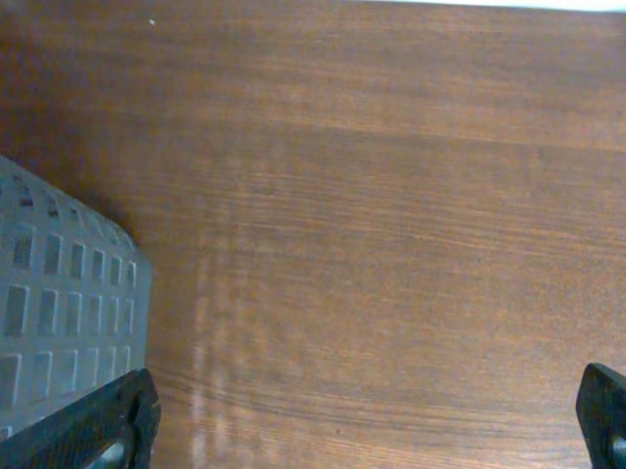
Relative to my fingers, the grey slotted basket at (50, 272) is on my left.
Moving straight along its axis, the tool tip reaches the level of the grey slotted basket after 155 millimeters.
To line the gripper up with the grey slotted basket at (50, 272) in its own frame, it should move 197 millimeters left and 62 millimeters down.
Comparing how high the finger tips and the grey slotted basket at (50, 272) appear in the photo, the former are lower.
